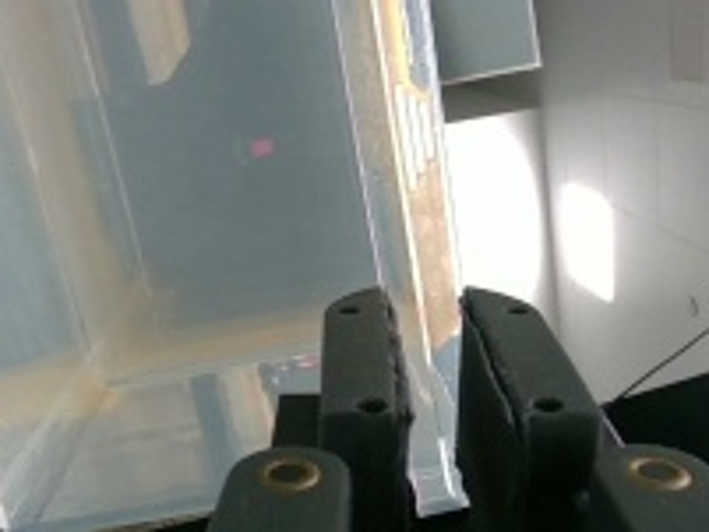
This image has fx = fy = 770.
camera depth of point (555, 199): 404.2 cm
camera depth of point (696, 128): 282.1 cm
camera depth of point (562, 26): 366.6 cm
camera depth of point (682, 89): 285.3 cm
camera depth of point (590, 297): 388.5 cm
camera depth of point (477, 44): 211.4 cm
